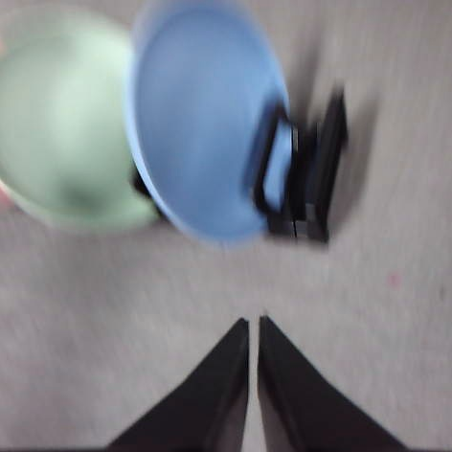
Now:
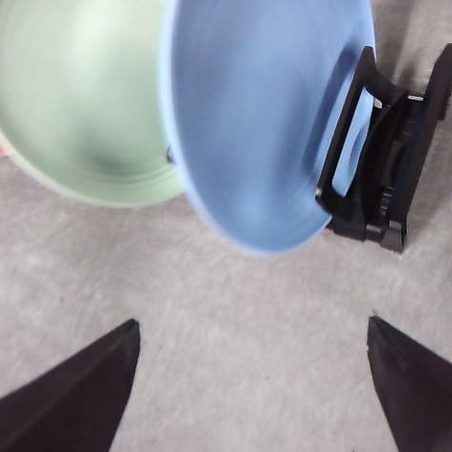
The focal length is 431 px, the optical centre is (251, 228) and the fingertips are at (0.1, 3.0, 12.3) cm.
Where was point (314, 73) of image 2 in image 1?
[243, 121]
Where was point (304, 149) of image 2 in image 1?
[240, 172]
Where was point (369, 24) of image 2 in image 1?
[280, 81]
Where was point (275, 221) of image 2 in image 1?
[221, 218]
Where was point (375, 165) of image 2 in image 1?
[298, 178]
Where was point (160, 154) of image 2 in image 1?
[128, 188]
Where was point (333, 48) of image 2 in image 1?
[255, 100]
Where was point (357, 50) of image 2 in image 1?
[273, 100]
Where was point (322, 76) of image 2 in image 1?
[249, 122]
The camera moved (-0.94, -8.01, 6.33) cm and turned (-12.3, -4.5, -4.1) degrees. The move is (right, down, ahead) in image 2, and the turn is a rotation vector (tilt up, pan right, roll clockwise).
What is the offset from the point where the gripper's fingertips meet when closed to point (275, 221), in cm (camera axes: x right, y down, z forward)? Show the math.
Match in image 1: (221, 218)
Lens distortion: small
Without the rotation = (221, 218) rotated by (12.3, 4.5, 4.1) degrees = (259, 123)
Parallax in y = 123 − 221 = -98 px
Pixels from centre = 123 − 228 = -105 px
Depth = (focal length × move down − pixels from centre × move ahead) / parallax = (431 × (-8.01) − (-105) × 6.33) / (-98) = (-3452.31 − (-664.65)) / (-98) = -2787.66 / (-98) = 28.4 cm
Right of the camera = (x − centre x) × depth / focal length = (275 − 251) × 28.4 / 431 = 1.6 cm
Down from the camera = (y − centre y) × depth / focal length = (221 − 228) × 28.4 / 431 = -0.5 cm
Offset = (right, down, depth) − fingertips = (1.6, -0.5, 28.4) − (0.1, 3.0, 12.3) = (1.5, -3.5, 16.1) cm
Is that point where the fingertips would close? no
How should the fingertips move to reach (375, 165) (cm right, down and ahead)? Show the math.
Match in image 1: (298, 178)
Lens distortion: small
Without the rotation = (298, 178) rotated by (12.3, 4.5, 4.1) degrees = (343, 84)
Parallax in y = 84 − 165 = -81 px
Pixels from centre = 84 − 228 = -144 px
Depth = (focal length × move down − pixels from centre × move ahead) / parallax = (431 × (-8.01) − (-144) × 6.33) / (-81) = (-3452.31 − (-911.52)) / (-81) = -2540.79 / (-81) = 31.4 cm
Right of the camera = (x − centre x) × depth / focal length = (375 − 251) × 31.4 / 431 = 9.0 cm
Down from the camera = (y − centre y) × depth / focal length = (165 − 228) × 31.4 / 431 = -4.6 cm
Offset = (right, down, depth) − fingertips = (9.0, -4.6, 31.4) − (0.1, 3.0, 12.3) = (8.9, -7.6, 19.1) cm
Is that point where the fingertips would close? no
